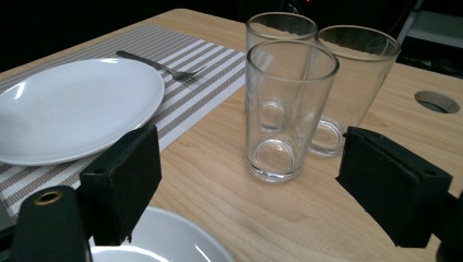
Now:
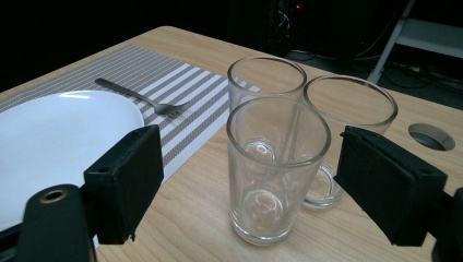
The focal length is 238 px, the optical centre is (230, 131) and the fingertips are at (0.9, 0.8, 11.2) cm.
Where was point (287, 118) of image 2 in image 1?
[301, 62]
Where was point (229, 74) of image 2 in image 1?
[248, 25]
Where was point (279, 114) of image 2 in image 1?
[293, 59]
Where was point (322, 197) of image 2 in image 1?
[330, 146]
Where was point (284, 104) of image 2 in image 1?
[298, 48]
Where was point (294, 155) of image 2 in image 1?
[301, 112]
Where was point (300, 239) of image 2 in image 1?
[309, 179]
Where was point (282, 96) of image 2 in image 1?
[296, 41]
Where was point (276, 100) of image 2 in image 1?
[291, 43]
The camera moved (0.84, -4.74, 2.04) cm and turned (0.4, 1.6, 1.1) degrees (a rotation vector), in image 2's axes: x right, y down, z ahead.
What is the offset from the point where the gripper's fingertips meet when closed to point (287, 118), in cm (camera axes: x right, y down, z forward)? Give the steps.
Match in image 1: (301, 62)
Lens distortion: small
With the camera's turn undone = (301, 62) rotated by (-0.4, -1.6, -1.1) degrees = (292, 63)
Shift in y = 63 - 118 = -55 px
Pixels from centre = 63 - 131 = -68 px
Depth = (focal length * move down - pixels from centre * move ahead) / shift = (238 * (-4.74) - (-68) * 2.04) / (-55) = (-1128.12 - (-138.72)) / (-55) = -989.4 / (-55) = 18.0 cm
Right of the camera = (x - centre x) * depth / focal length = (287 - 230) * 18.0 / 238 = 4.3 cm
Down from the camera = (y - centre y) * depth / focal length = (118 - 131) * 18.0 / 238 = -1.0 cm
From the fingertips = (right, down, depth) - fingertips = (4.3, -1.0, 18.0) - (0.9, 0.8, 11.2) = (3.4, -1.8, 6.8) cm
Would closing now pinch that exact spot? no
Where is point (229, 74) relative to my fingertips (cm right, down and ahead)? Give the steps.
Match in image 1: (248, 25)
Lens distortion: small
With the camera's turn undone = (248, 25) rotated by (-0.4, -1.6, -1.1) degrees = (239, 27)
Shift in y = 27 - 74 = -47 px
Pixels from centre = 27 - 131 = -104 px
Depth = (focal length * move down - pixels from centre * move ahead) / shift = (238 * (-4.74) - (-104) * 2.04) / (-47) = (-1128.12 - (-212.16)) / (-47) = -915.96 / (-47) = 19.5 cm
Right of the camera = (x - centre x) * depth / focal length = (229 - 230) * 19.5 / 238 = -0.1 cm
Down from the camera = (y - centre y) * depth / focal length = (74 - 131) * 19.5 / 238 = -4.7 cm
From the fingertips = (right, down, depth) - fingertips = (-0.1, -4.7, 19.5) - (0.9, 0.8, 11.2) = (-1.0, -5.5, 8.3) cm
Would closing now pinch that exact spot? no
